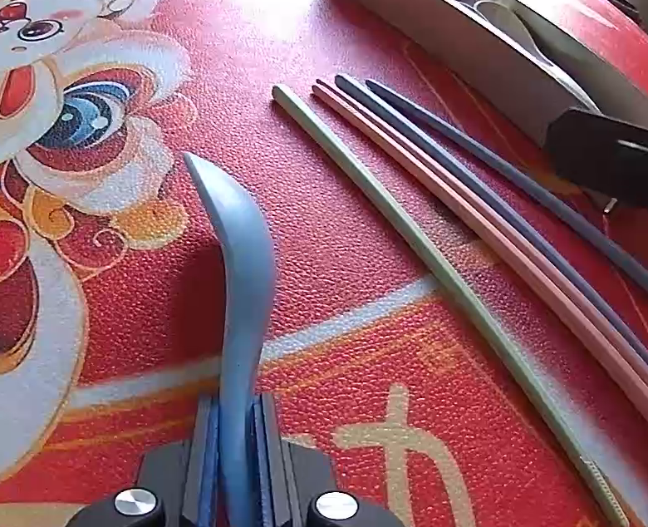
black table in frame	Nope.
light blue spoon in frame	Yep.
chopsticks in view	Yep.
